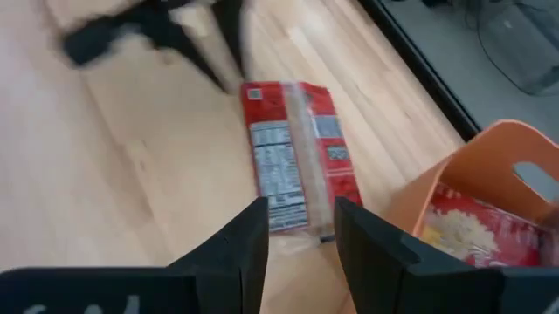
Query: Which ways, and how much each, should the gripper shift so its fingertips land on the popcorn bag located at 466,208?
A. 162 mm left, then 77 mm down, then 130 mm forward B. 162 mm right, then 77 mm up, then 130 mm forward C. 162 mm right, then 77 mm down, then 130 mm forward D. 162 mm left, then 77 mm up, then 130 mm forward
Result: C
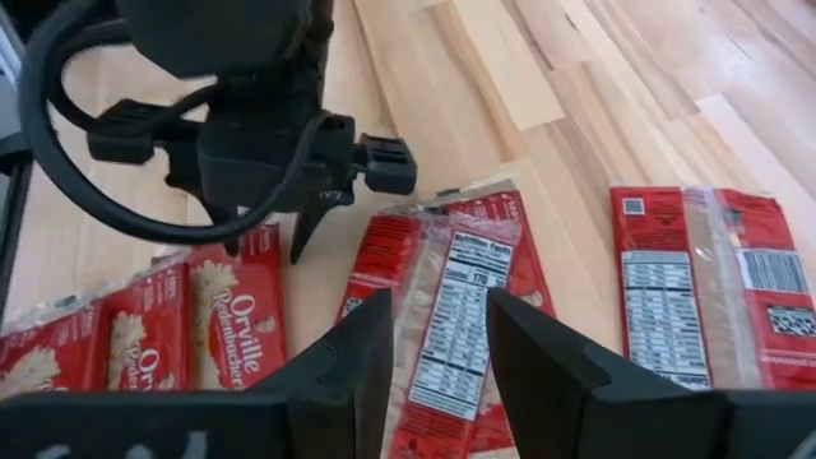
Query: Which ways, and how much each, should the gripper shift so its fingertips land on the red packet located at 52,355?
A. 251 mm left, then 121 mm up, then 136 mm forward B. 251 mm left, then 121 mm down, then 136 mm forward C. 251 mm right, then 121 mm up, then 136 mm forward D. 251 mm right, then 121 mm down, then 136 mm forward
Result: B
